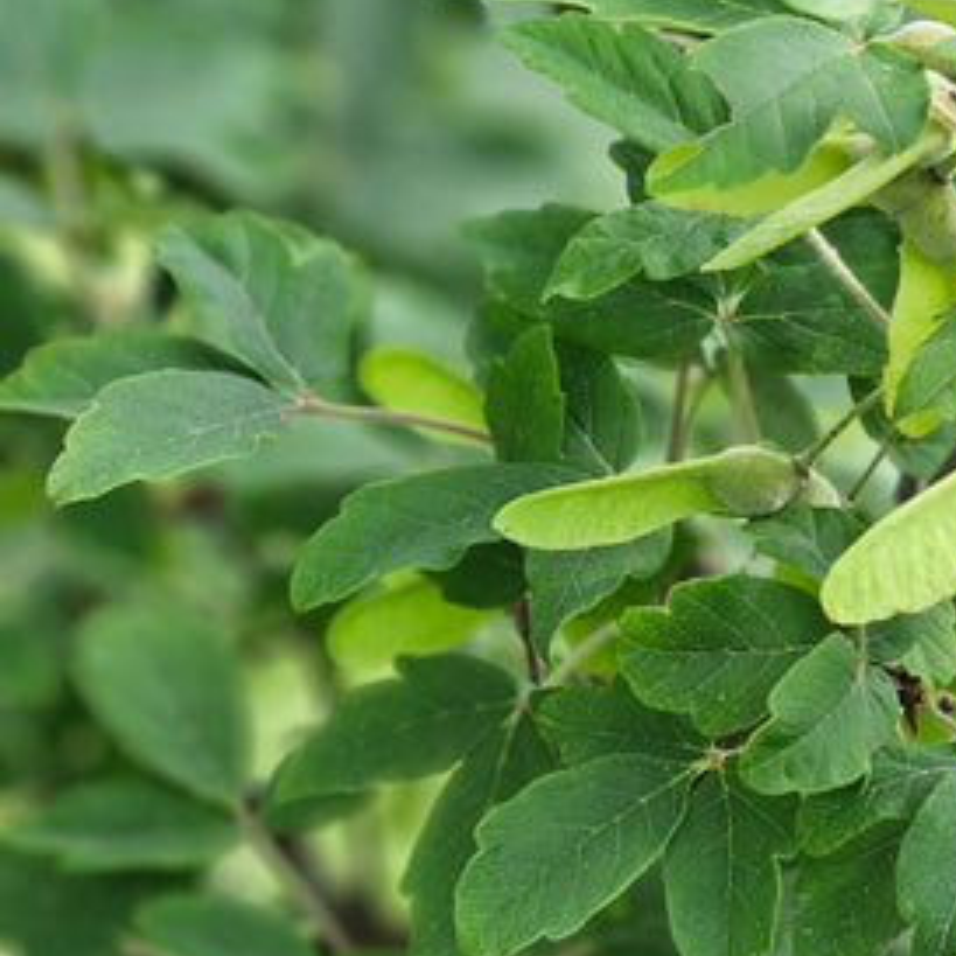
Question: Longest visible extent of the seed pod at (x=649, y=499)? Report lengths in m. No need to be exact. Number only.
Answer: 0.04

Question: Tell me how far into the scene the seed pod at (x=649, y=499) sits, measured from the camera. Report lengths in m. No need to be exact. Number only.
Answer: 0.39

